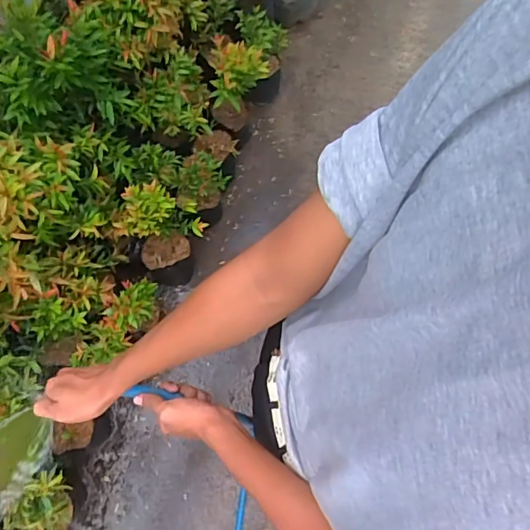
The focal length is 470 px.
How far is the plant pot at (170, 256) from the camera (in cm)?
152.3
